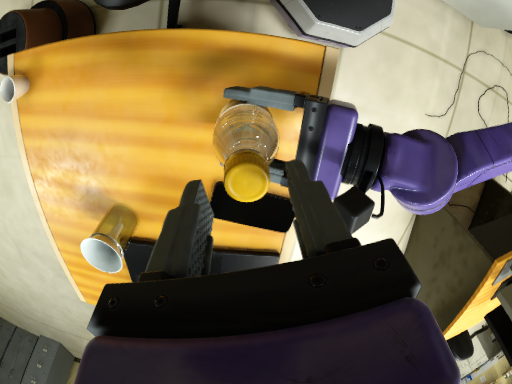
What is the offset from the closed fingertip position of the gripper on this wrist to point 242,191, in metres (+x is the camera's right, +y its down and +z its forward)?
(-0.004, 0.001, 0.010)

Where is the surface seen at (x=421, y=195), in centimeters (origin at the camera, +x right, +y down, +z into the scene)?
(15.2, 0.3, 19.3)

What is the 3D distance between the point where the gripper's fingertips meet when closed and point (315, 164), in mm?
105

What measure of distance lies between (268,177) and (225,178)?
0.028 m

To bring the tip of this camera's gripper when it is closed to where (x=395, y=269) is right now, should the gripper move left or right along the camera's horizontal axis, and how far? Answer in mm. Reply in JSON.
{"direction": "right", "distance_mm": 41}

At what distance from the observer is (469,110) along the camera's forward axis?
1086 mm

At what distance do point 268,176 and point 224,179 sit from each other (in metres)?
0.028

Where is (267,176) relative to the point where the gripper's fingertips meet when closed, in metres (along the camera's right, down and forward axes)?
(0.013, -0.008, 0.005)

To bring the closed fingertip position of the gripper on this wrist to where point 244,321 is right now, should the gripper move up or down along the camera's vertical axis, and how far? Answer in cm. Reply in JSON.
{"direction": "down", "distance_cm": 3.2}

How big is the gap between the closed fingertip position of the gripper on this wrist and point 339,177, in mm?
116

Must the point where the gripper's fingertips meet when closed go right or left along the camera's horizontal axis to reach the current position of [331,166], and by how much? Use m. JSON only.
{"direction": "right", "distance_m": 0.077}

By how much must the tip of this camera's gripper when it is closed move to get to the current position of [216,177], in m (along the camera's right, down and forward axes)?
(-0.059, -0.022, 0.245)

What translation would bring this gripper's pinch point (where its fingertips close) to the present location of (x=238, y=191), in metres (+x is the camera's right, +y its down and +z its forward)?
(-0.006, 0.001, 0.009)

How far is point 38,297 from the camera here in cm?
192.5

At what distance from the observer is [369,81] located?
1030mm

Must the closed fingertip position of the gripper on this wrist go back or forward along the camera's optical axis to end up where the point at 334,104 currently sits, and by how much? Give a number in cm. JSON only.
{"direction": "forward", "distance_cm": 5.0}

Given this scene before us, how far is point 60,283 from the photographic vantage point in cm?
174.5

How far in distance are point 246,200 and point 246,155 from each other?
30mm

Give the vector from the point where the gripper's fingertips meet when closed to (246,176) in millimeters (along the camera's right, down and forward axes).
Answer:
(-1, -8, 4)

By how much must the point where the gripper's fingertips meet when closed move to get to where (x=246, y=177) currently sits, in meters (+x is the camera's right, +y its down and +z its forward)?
(-0.001, -0.008, 0.004)
